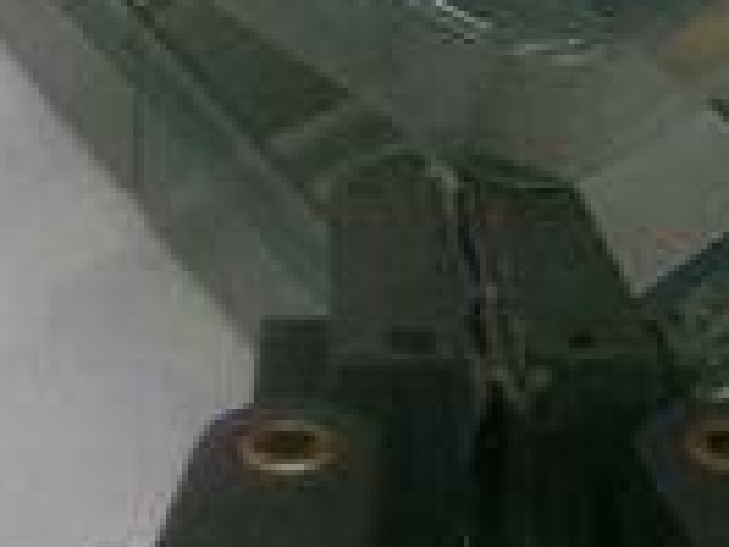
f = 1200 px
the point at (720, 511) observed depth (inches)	3
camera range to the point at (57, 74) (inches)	7
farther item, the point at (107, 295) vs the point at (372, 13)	point at (107, 295)
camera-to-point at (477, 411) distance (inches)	3
